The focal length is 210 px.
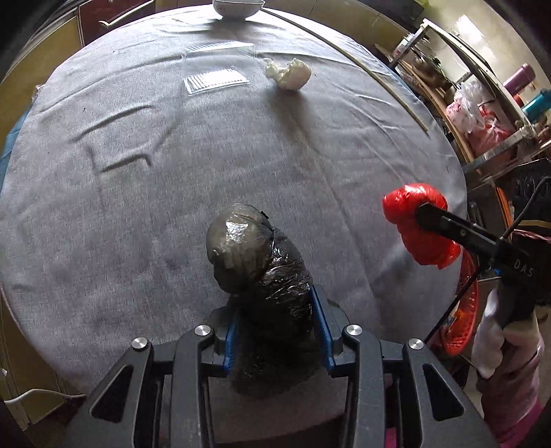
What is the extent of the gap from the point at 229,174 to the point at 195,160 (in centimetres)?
3.3

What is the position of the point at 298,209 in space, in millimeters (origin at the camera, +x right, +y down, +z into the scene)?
(20, -24, 177)

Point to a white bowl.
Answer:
(238, 7)

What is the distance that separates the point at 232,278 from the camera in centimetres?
9.0

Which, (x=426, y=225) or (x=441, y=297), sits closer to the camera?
(x=426, y=225)

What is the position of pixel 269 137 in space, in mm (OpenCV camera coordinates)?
(-6, -97, 190)

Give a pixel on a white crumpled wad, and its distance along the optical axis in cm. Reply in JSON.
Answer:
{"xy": [289, 72], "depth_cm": 18.6}

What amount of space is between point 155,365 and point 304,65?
11.56 inches

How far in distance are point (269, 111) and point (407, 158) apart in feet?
0.683

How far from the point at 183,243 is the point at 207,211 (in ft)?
0.102

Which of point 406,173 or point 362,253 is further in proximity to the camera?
point 406,173

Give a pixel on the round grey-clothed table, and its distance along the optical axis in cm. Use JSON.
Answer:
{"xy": [137, 192], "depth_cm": 14.3}

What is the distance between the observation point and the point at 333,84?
254mm

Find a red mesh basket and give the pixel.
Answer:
[461,310]

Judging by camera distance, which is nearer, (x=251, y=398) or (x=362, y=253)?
(x=251, y=398)

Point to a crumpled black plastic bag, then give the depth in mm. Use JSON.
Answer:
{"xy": [261, 269], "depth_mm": 94}

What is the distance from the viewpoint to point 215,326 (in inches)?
3.26

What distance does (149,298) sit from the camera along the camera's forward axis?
0.417ft

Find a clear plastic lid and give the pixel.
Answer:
(216, 70)

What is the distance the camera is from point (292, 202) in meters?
0.178

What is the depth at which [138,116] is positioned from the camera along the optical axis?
0.516 feet

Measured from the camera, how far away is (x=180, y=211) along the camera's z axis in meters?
0.150

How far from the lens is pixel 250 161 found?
0.177m
